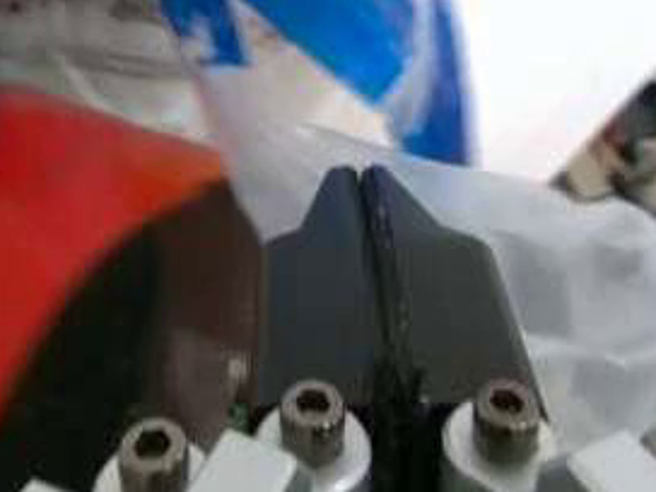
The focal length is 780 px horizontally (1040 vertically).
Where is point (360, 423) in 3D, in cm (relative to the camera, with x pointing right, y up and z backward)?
(0.4, -1.6, -9.5)

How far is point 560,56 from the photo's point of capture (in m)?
0.641

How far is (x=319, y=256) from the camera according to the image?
11.9 centimetres

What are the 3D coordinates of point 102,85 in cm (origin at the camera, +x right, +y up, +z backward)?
(-12.1, 6.4, -41.2)

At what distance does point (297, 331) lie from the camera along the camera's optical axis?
4.15 inches

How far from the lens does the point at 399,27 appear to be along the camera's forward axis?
191 millimetres

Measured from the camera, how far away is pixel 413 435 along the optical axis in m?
0.096

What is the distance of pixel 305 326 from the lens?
0.106 meters

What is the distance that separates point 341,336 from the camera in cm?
10.4

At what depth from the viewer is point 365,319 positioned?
4.22 inches

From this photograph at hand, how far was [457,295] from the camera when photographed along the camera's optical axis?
0.361 feet
